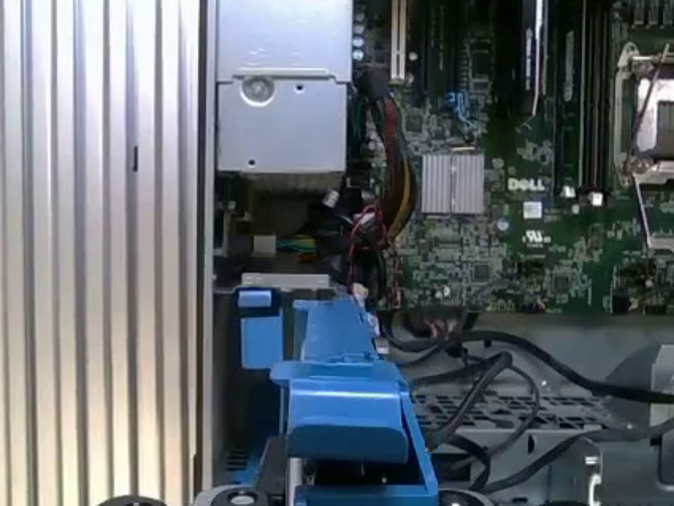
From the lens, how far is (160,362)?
0.47 m

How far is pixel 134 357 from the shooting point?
466 mm

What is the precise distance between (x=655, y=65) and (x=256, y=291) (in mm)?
340

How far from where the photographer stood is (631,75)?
1.523 ft

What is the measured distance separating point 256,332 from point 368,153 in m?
0.18

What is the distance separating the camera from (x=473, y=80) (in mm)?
456

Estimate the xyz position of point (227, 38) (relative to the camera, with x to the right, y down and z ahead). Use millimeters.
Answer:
(-53, -103, 301)

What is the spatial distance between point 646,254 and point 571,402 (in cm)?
12.1

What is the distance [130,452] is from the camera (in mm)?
464

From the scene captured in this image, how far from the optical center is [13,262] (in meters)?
0.45

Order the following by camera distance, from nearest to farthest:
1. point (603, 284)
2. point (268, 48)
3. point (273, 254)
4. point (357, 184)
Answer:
point (268, 48)
point (273, 254)
point (357, 184)
point (603, 284)

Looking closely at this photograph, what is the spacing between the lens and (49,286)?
457 millimetres

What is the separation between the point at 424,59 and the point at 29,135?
0.965ft

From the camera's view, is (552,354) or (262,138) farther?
(552,354)

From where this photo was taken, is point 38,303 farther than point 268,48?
Yes

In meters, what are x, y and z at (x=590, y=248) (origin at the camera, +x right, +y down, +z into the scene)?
(0.182, -0.003, 0.468)

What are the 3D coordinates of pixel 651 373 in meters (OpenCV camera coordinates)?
(0.187, 0.072, 0.388)

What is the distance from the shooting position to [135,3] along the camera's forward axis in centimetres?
46.0

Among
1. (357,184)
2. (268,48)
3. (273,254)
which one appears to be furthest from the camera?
(357,184)

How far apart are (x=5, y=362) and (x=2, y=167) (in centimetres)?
14.8

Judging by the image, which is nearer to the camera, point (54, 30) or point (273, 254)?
point (273, 254)

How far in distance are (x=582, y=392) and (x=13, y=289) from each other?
0.43 meters

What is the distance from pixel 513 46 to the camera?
0.41m
